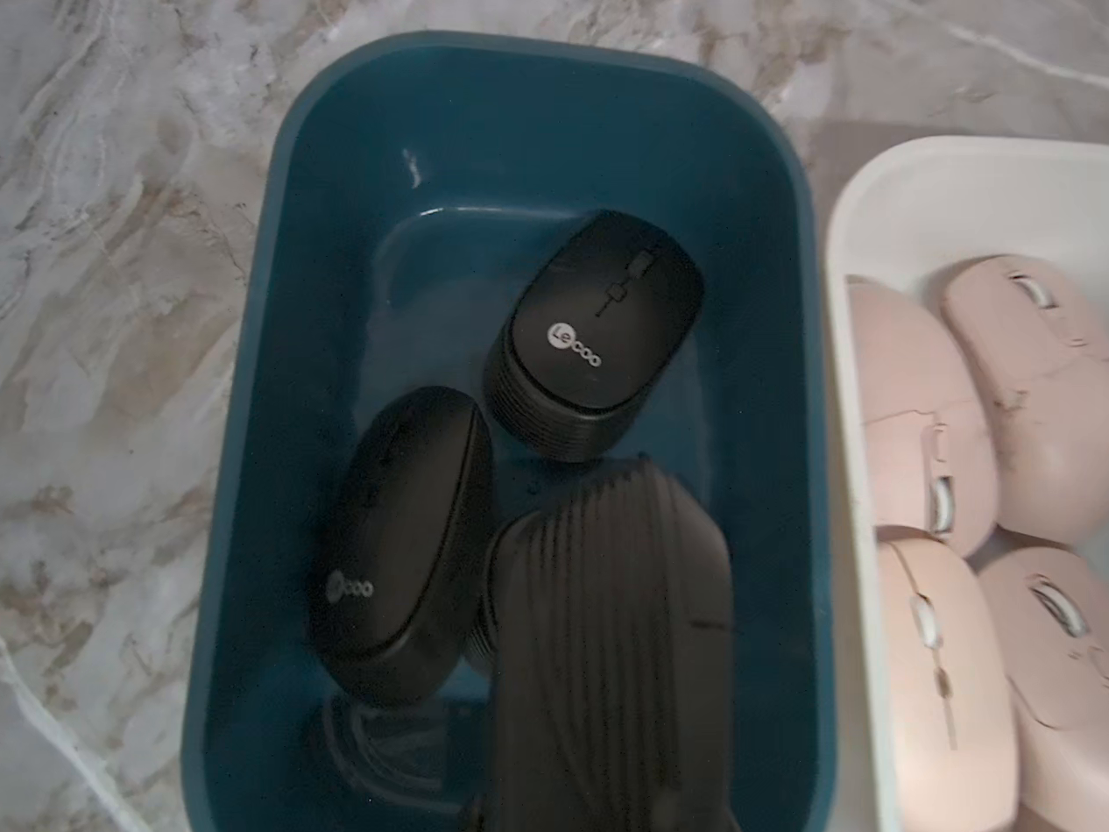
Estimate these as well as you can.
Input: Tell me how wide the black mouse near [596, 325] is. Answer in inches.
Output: 2.1 in.
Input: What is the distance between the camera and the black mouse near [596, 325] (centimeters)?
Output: 20.6 cm.
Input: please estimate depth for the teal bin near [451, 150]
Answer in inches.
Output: 8.3 in.
